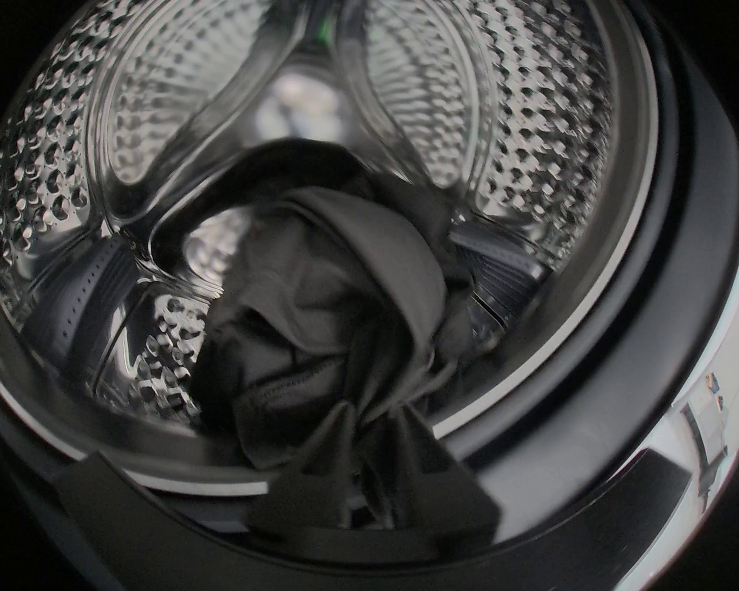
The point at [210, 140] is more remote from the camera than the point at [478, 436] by four centimetres.
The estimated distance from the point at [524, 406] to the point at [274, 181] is twenty-six centimetres.
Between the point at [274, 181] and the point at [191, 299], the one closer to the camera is the point at [274, 181].
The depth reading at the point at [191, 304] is twenty centimetres.
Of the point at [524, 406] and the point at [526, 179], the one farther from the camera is the point at [526, 179].
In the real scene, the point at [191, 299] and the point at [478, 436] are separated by thirty-one centimetres, point to point.
